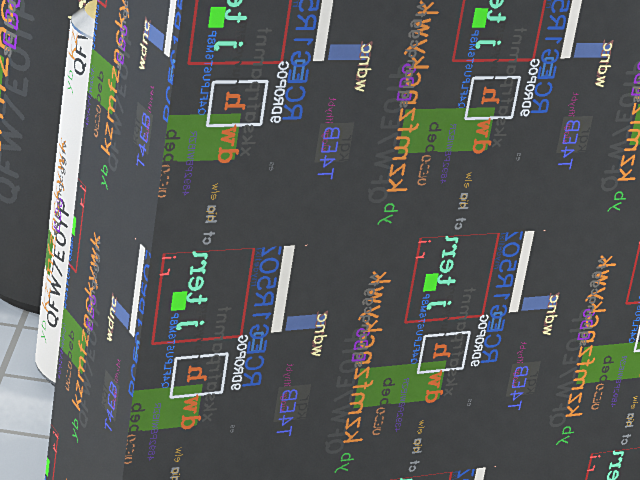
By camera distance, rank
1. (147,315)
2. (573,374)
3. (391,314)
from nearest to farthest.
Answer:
1. (147,315)
2. (391,314)
3. (573,374)

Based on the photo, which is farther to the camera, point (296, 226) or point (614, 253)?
point (614, 253)

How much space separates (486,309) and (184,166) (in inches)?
4.55

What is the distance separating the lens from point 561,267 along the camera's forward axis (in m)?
0.585

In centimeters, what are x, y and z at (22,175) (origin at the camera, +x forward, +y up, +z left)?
(71.3, 2.3, 10.8)

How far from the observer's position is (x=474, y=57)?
0.538m

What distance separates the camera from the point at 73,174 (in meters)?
0.649

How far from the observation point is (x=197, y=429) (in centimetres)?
54.6

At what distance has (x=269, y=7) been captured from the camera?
0.502m

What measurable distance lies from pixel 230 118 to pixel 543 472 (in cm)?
17.6

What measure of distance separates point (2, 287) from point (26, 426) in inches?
3.60

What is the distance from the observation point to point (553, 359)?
598 millimetres

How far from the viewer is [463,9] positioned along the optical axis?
0.530m

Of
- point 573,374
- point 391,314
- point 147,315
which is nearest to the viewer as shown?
point 147,315

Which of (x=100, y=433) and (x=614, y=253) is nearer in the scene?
(x=100, y=433)

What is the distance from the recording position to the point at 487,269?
0.571m

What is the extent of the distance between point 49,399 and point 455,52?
0.718 ft

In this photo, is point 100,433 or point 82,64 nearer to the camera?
point 100,433

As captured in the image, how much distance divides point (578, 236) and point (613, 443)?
0.080 meters

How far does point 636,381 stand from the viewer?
0.619 m

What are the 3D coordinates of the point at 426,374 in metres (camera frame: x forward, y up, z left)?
(0.577, -0.040, -0.031)

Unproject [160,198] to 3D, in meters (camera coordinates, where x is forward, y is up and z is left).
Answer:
(0.510, 0.011, 0.042)

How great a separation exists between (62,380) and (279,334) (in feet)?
0.241
